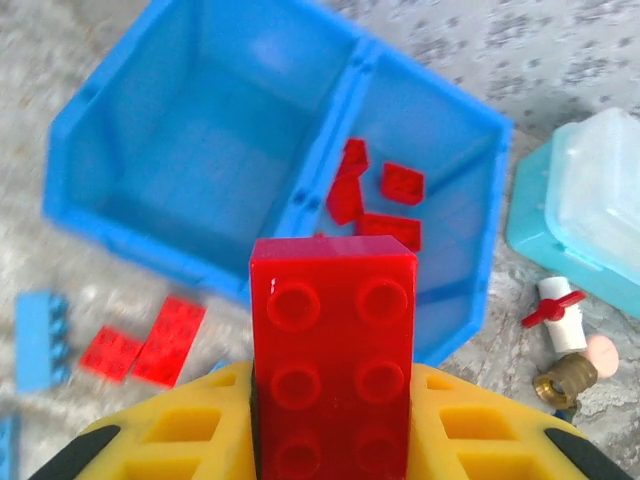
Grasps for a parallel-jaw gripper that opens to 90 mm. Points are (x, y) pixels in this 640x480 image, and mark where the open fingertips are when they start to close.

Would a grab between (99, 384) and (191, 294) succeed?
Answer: No

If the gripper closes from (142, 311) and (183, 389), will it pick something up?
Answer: Yes

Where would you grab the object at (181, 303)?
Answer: [[101, 316], [194, 361]]

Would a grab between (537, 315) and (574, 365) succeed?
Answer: No

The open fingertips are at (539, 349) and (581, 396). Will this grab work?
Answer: Yes

